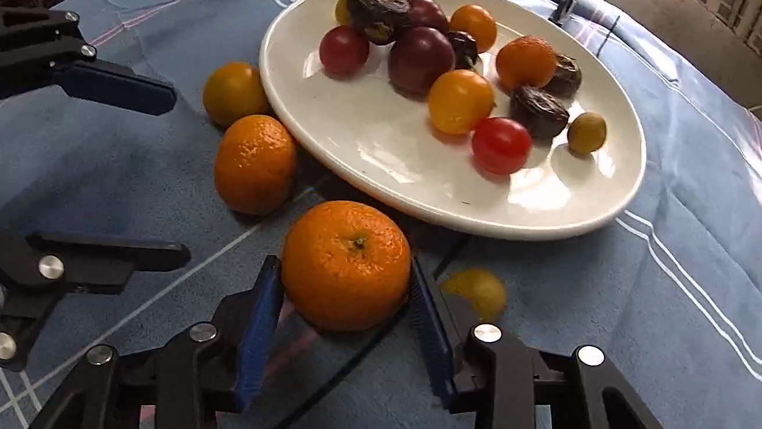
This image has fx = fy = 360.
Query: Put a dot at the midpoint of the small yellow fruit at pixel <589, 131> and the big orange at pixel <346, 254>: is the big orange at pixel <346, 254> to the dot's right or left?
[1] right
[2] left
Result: 2
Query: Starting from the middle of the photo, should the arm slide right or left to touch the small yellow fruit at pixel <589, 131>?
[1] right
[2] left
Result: 1
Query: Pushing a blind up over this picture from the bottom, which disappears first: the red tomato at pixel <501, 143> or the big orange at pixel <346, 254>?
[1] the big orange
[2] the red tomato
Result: 1
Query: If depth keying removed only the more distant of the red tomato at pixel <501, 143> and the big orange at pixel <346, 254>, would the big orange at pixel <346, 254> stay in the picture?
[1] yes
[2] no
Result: 1
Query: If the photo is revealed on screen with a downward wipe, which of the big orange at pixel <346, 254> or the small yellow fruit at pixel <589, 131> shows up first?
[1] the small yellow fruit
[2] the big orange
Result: 1
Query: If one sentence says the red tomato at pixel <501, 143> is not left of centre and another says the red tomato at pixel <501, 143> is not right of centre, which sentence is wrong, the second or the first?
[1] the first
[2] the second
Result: 2
